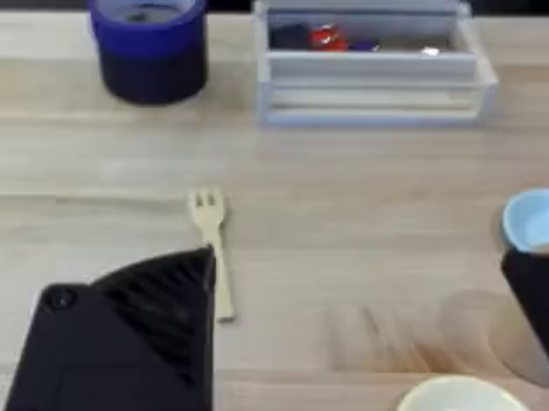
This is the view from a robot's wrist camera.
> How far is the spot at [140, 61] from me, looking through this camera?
About 493 mm from the camera.
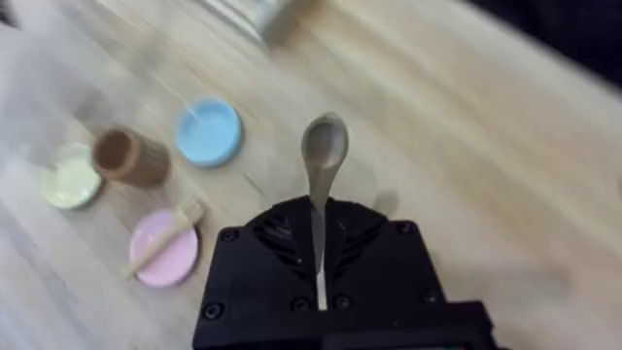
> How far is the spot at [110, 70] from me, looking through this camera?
About 471 mm from the camera.
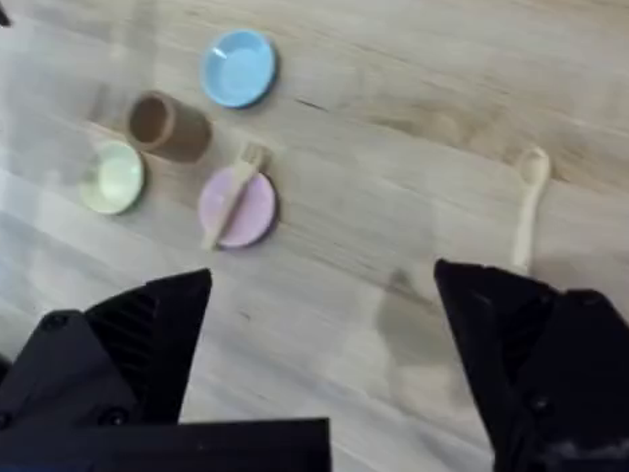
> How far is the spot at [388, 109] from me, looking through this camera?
About 438 mm from the camera.
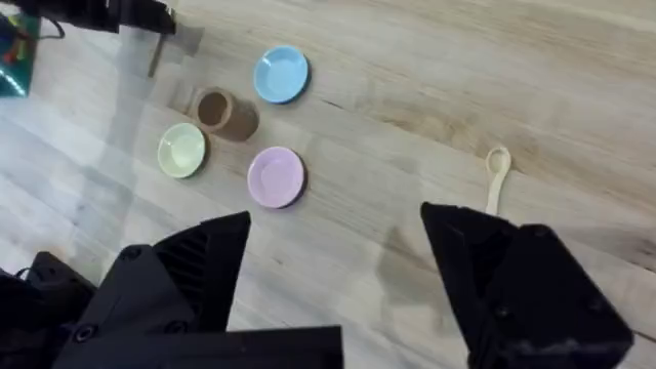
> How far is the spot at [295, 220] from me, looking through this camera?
About 472 mm from the camera.
